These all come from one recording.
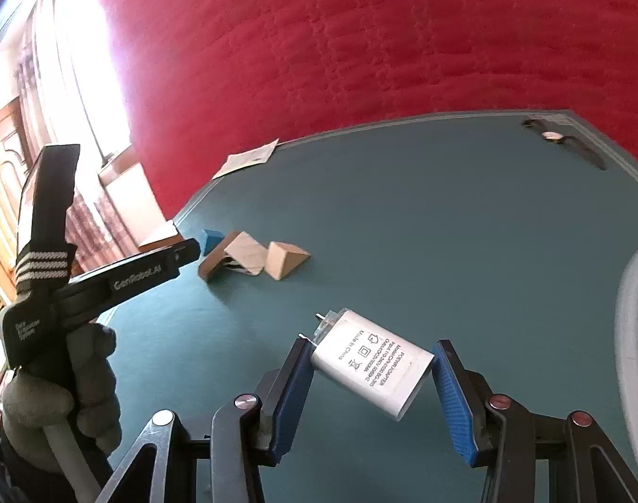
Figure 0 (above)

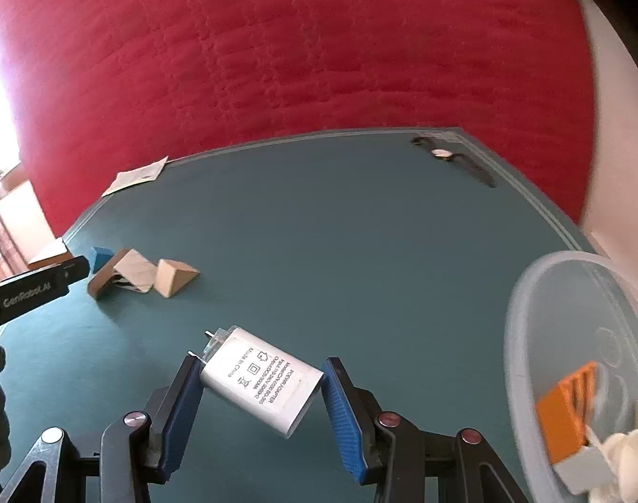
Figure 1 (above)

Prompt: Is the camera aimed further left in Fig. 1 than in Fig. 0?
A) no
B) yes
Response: A

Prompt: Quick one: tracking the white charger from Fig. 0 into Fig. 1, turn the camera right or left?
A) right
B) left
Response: B

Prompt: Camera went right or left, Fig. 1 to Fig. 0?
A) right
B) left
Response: B

